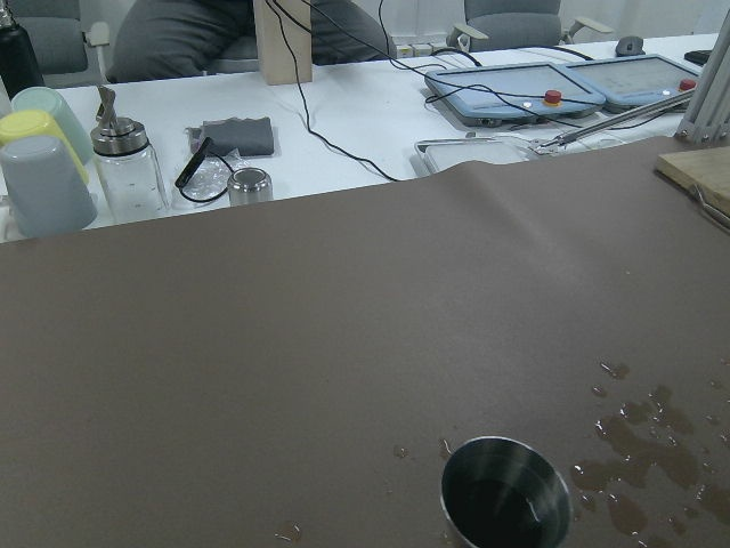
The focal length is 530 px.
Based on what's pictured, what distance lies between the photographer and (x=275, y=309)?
1.379ft

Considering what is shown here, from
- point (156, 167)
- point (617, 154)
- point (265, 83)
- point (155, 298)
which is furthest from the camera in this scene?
point (265, 83)

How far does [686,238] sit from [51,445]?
22.16 inches

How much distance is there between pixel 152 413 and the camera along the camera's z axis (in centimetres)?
34.3

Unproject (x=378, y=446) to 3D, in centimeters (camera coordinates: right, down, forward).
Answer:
(0.8, 10.6, 33.1)

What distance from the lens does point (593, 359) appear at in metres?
0.40

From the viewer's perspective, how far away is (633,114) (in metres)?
0.93

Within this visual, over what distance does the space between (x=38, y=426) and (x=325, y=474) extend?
18.4 cm

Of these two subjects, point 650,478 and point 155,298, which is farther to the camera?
point 155,298

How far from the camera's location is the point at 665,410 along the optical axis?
361 mm

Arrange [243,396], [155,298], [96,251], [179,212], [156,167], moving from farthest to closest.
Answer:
[179,212] > [156,167] > [96,251] > [155,298] > [243,396]

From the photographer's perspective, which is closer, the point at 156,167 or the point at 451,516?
the point at 451,516

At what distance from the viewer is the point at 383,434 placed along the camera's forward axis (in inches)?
13.28

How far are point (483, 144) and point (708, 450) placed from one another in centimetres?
57.1

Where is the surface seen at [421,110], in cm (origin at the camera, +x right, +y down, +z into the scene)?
(10.5, -31.5, 100.2)

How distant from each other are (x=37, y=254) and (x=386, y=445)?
34.9 centimetres

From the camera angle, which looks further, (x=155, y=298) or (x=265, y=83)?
(x=265, y=83)

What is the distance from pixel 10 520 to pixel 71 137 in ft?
1.42

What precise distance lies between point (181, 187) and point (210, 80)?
0.45 metres

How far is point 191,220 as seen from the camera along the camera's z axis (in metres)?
0.51

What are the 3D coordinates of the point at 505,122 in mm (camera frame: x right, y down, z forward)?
(249, -275, 944)

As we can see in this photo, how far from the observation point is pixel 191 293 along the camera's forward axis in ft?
1.42

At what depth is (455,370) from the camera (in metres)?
0.38
